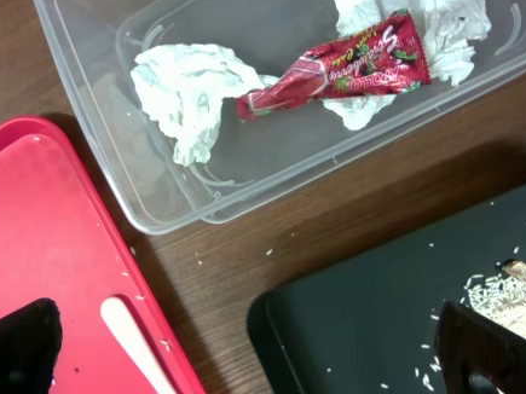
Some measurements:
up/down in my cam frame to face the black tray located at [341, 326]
Go down.
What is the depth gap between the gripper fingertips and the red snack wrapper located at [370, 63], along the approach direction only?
Still 20.7 cm.
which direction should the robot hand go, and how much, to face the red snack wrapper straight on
8.3 cm right and 2.9 cm up.
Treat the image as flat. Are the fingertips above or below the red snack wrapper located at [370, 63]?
The fingertips appear below the red snack wrapper located at [370, 63] in the image.
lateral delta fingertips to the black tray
Should be 7.0 cm right.
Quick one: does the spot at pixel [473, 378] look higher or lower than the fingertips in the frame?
The spot at pixel [473, 378] is lower in the frame.
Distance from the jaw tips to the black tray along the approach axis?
Looks like 15.2 cm.
